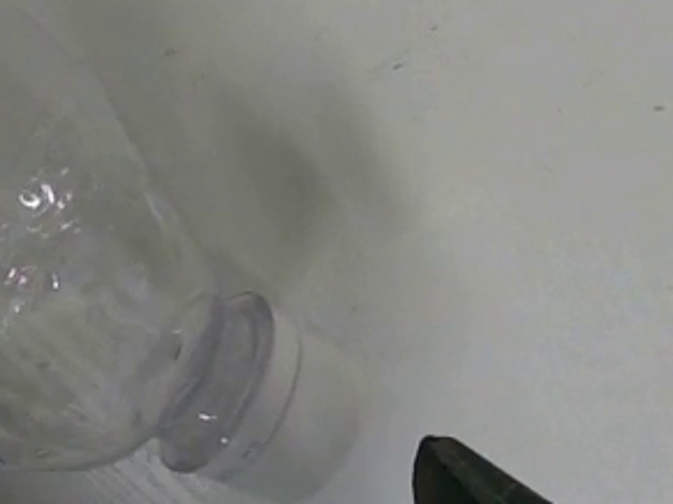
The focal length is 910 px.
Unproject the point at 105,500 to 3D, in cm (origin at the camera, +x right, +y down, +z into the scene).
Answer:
(-5.1, 5.4, 19.1)

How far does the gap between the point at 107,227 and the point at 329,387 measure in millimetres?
65

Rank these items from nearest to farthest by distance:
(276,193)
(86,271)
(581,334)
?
(86,271) < (276,193) < (581,334)

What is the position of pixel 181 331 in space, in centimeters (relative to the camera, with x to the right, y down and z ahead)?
(-2.9, 1.5, 16.6)

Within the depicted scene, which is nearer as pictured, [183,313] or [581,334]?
[183,313]

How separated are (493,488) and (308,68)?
85 mm

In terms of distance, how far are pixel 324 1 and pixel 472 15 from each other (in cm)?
2.8

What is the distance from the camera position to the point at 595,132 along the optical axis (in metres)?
0.189

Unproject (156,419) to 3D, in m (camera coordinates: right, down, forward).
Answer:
(-0.035, 0.032, 0.172)

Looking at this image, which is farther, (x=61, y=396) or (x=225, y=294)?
(x=225, y=294)

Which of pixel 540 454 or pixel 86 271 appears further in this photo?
pixel 540 454

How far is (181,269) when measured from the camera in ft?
0.551

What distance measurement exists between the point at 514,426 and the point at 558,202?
54mm

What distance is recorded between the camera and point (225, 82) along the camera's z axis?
0.164 metres

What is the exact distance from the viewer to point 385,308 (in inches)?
7.53

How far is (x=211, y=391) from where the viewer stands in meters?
0.178

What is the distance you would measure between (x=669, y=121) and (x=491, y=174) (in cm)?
3.8

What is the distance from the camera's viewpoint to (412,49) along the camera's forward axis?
0.564ft

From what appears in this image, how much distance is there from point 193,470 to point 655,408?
11.1 centimetres

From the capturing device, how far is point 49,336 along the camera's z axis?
0.482 feet

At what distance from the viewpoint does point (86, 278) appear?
151 millimetres

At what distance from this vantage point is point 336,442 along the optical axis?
0.201 meters

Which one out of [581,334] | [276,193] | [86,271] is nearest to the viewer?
[86,271]
